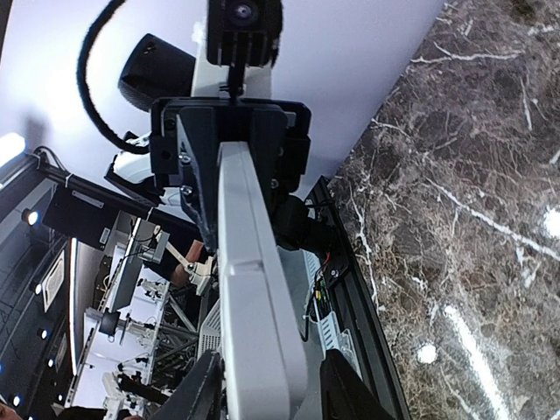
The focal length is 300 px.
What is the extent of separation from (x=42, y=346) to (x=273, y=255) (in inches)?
233.00

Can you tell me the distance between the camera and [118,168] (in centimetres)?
44.1

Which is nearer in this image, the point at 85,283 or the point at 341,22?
the point at 341,22

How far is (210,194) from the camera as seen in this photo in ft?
0.398

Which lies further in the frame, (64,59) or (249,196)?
(64,59)

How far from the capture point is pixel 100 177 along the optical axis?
71.3 cm

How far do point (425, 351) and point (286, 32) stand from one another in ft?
1.974

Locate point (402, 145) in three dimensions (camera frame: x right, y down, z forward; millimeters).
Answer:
(230, -114, 483)

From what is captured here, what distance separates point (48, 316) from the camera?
3.923 m

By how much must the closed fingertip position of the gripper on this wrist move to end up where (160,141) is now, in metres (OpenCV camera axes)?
(-0.068, -0.094, 0.078)

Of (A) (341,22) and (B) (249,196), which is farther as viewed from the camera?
(A) (341,22)

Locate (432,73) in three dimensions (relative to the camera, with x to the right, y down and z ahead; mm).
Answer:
(295, -250, 457)

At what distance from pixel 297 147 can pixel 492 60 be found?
387mm

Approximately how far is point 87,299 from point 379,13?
6.052 metres

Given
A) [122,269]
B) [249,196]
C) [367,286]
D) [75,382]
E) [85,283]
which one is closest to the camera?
[249,196]

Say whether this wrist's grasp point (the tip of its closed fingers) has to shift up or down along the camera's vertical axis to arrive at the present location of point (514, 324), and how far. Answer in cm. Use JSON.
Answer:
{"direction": "down", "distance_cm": 5.6}

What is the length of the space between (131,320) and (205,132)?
3565mm

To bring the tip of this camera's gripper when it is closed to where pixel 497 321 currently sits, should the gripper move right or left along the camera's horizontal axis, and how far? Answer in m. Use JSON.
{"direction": "right", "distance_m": 0.225}

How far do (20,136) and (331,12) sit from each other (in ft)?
2.779

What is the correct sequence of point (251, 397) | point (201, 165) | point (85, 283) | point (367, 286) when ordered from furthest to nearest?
point (85, 283) → point (367, 286) → point (201, 165) → point (251, 397)

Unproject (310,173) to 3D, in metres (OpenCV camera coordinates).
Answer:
(0.096, -0.092, 0.742)

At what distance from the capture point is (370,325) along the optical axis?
396 mm

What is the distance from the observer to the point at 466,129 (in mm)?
350

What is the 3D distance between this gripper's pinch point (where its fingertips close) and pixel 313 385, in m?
0.430

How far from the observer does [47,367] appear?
12.442 ft

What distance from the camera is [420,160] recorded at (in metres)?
0.428

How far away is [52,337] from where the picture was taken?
4.089 metres
